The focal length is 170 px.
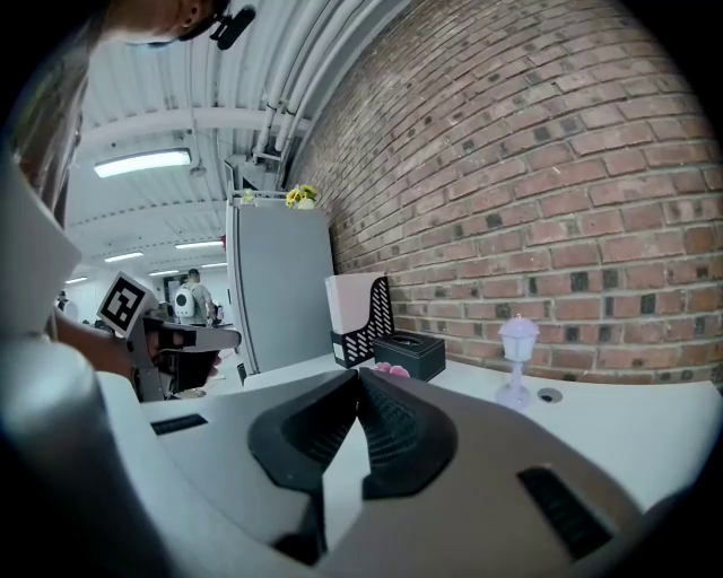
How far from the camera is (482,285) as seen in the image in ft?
1.361

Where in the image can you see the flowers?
(390, 369)

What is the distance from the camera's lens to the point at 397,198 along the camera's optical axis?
2.067 ft

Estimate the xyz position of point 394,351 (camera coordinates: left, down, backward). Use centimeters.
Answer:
(-9.6, 20.3, -47.3)

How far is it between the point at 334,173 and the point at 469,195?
0.915m

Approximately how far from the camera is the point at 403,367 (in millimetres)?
450

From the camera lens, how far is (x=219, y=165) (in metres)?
1.708

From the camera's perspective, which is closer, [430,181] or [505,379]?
[505,379]

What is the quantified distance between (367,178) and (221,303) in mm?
4751

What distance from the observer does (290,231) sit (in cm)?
86.6

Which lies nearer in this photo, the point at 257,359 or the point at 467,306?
the point at 467,306

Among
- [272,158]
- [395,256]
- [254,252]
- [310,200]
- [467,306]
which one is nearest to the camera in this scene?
[467,306]

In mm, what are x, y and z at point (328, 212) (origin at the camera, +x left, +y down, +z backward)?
(240, -496, -1150)

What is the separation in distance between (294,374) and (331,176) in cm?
118.3

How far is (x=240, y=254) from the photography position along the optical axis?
711mm

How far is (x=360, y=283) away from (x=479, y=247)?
1.356ft

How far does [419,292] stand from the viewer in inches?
23.65

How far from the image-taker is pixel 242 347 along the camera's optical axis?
676 millimetres
